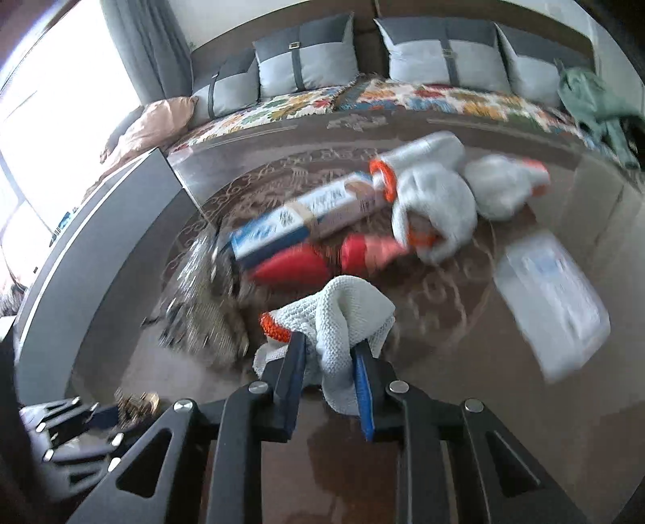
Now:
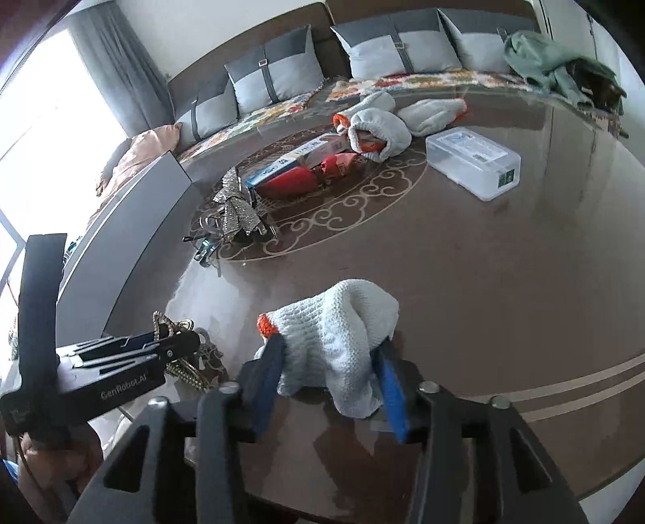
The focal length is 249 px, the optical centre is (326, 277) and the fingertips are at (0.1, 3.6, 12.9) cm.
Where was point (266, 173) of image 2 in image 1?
[259, 237]
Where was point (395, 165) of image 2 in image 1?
[447, 271]
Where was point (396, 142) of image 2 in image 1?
[459, 235]
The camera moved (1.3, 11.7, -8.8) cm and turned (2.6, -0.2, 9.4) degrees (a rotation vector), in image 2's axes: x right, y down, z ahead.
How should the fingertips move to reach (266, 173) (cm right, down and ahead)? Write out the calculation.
Same point in image 1: (259, 237)
Lens distortion: too large to triangulate
Depth by eye ≈ 27.9 cm
Right of the camera ≈ -7.3 cm
Down from the camera ≈ -12.7 cm
Offset = (right, down, depth) - fingertips = (-7.3, -12.7, 27.9) - (0.1, 3.6, 12.9) = (-7.4, -16.3, 15.0) cm
Is that point where the fingertips would close? no
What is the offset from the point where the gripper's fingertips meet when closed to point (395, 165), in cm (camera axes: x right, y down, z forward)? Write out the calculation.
Same point in image 1: (447, 271)
Lens distortion: too large to triangulate
Depth by eye ≈ 25.0 cm
Right of the camera ≈ 7.6 cm
Down from the camera ≈ -12.4 cm
Offset = (right, down, depth) - fingertips = (7.6, -12.4, 25.0) - (0.1, 3.6, 12.9) = (7.5, -16.0, 12.1) cm
Is that point where the fingertips would close? no
